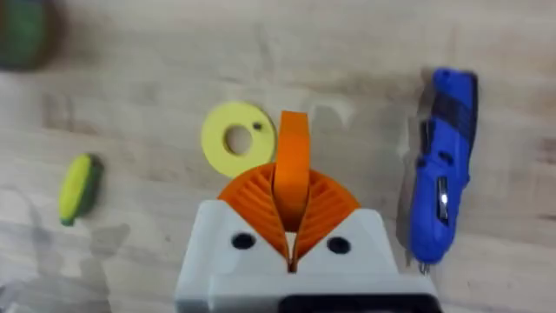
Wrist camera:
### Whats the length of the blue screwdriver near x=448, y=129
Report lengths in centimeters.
21 cm

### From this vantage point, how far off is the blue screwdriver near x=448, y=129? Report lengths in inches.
13 in

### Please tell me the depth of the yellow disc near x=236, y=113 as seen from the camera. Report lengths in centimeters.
38 cm

